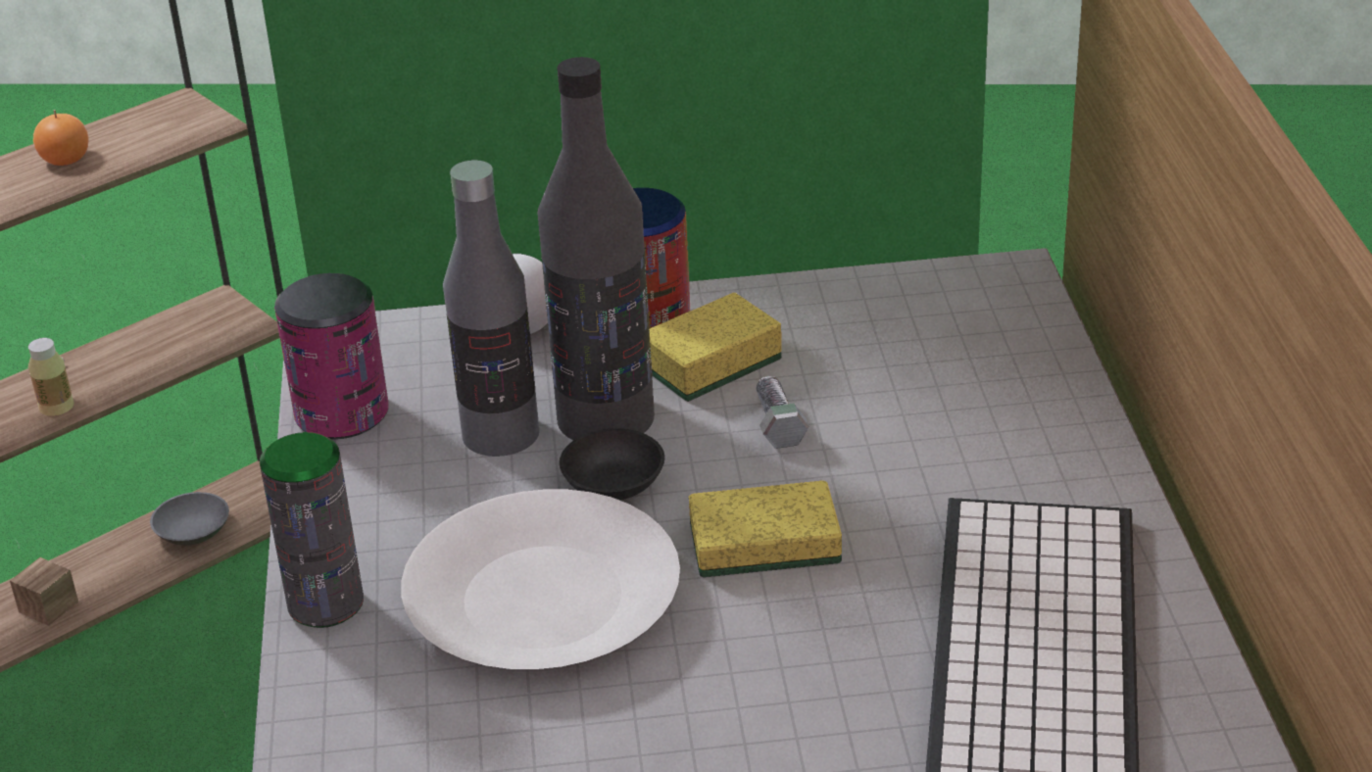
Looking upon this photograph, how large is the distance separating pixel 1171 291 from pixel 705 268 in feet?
2.242

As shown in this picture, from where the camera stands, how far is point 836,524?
4.969 ft

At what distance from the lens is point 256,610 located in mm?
2835

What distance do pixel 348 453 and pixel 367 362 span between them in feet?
0.235

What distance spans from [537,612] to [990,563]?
31.3cm

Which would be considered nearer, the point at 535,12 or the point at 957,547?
the point at 957,547

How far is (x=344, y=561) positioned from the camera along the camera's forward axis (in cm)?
146.3

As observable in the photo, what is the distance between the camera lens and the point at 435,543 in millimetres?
1526

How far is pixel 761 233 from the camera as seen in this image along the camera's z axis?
2.149 meters

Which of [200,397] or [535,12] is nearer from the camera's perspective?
[535,12]

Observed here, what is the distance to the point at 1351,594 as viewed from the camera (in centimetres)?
127.2

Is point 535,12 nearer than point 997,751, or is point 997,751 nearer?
point 997,751

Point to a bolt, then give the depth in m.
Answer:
(780, 415), 1.617 m

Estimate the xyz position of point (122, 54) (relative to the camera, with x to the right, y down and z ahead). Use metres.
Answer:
(-1.066, -0.627, 4.084)

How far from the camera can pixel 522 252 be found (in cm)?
213.1

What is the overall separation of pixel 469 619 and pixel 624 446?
20.9cm

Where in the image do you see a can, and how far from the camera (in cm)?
(312, 529), 143.3 cm

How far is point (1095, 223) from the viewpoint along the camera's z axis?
1.763m

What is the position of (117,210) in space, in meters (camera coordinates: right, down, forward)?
(-0.980, -0.303, 3.721)
